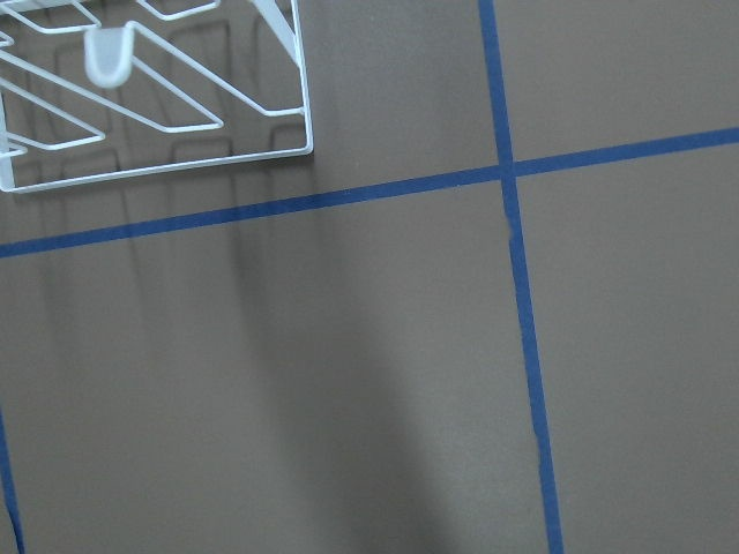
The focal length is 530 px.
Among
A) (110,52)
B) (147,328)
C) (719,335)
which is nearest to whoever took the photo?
(110,52)

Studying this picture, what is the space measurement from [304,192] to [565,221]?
0.179m

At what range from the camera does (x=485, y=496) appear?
37.4 centimetres

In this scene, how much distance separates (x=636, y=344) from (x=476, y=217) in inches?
5.38

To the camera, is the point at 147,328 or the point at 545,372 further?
the point at 147,328

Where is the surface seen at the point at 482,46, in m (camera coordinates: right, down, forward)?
(0.074, -0.152, 0.355)

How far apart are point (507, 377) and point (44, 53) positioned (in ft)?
1.311

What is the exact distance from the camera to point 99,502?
0.403 metres

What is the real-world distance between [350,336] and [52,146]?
9.99 inches

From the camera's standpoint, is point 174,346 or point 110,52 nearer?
point 110,52

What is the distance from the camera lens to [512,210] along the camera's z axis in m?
0.360

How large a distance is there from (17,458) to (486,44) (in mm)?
459

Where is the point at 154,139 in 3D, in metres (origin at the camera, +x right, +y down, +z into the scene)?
(-0.155, -0.097, 0.380)

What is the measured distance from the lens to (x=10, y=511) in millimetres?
411

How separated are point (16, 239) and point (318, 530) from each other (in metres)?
0.309

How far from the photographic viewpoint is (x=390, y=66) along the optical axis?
362 millimetres

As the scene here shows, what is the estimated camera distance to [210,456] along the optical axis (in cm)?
39.2

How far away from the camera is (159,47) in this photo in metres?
0.376

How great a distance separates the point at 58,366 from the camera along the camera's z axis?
399 mm

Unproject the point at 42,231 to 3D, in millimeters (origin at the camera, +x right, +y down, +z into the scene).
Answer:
(-243, -32, 394)

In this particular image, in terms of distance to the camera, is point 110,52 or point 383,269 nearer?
point 110,52

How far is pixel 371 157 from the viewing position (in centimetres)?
36.7

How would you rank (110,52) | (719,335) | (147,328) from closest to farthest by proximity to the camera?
(110,52) → (719,335) → (147,328)
